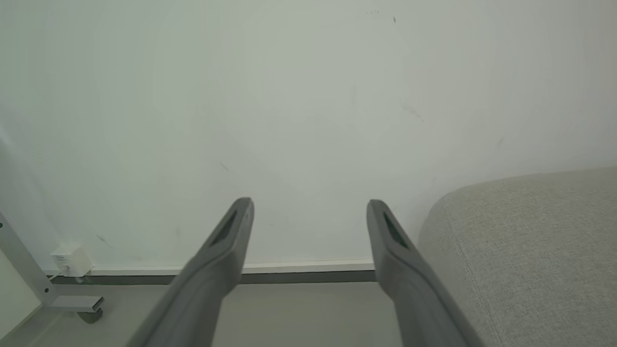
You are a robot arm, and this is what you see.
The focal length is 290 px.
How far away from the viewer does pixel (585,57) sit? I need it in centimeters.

approximately 46.7cm

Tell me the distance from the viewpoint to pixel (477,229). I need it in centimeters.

approximately 35.8cm

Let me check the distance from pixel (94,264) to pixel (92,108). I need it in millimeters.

approximately 551mm

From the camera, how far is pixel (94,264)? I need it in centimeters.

approximately 92.0cm

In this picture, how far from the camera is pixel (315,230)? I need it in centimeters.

approximately 71.6cm

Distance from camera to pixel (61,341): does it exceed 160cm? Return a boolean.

false

